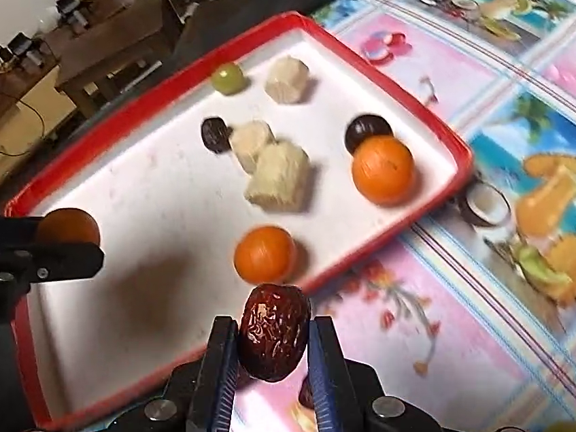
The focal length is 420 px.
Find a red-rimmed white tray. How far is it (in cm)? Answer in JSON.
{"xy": [97, 341], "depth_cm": 25.1}
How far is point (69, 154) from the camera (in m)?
0.315
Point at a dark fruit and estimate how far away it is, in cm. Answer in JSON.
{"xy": [275, 317], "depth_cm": 11.8}
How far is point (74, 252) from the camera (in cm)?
18.9
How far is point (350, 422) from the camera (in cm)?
7.1
